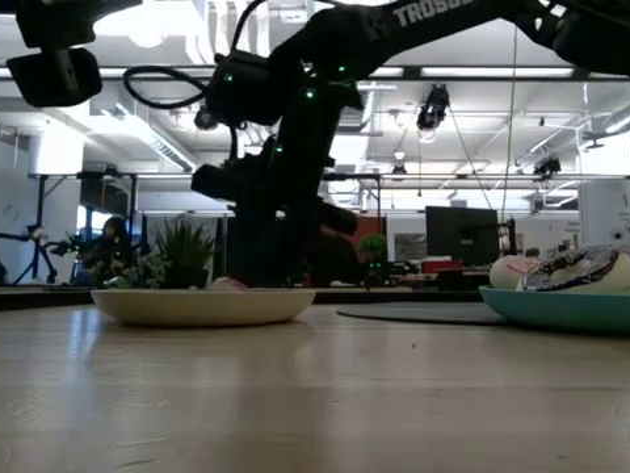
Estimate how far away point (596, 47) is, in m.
0.406
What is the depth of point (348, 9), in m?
0.414
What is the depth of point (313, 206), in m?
0.466
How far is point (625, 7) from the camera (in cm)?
36.8
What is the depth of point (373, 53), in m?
0.429
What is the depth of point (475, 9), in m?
0.416
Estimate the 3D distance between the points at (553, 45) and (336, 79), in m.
0.231
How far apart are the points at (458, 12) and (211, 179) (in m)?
0.283
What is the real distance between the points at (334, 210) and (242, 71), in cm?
16.9
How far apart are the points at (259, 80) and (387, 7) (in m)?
0.146
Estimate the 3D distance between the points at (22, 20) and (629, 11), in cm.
49.7
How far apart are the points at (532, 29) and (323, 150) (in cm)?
25.5
